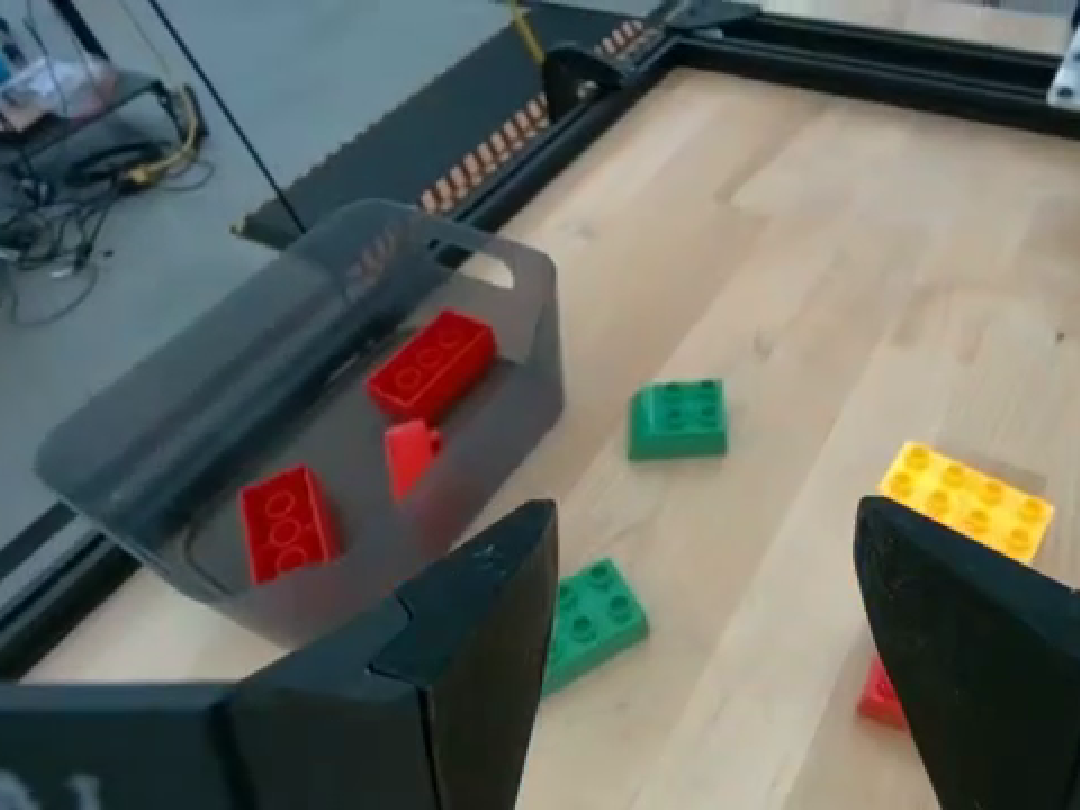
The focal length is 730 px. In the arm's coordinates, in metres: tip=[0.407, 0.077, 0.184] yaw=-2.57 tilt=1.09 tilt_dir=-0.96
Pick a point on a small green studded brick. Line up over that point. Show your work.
Small green studded brick: at (588, 619)
Spot straight below the gripper: below the picture
Error right in the picture ≈ -0.041 m
Error up in the picture ≈ 0.069 m
Picture right, in the arm's axes = (cos(yaw), sin(yaw)) = (cos(-2.57), sin(-2.57)) = (-0.841, -0.541)
Picture up, in the arm's axes = (-sin(yaw), cos(yaw)) = (0.541, -0.841)
Move = error right × picture right + error up × picture up = -0.041 × (-0.841, -0.541) + 0.069 × (0.541, -0.841) = (0.072, -0.036) m
Goal = tip + move = (0.407, 0.077) + (0.072, -0.036) = (0.479, 0.041) m
Length of the move = √(0.072² + (-0.036)²) = 0.080 m
Lined up to begin with (within 0.02 m)? 0.080 ≥ 0.02, so no
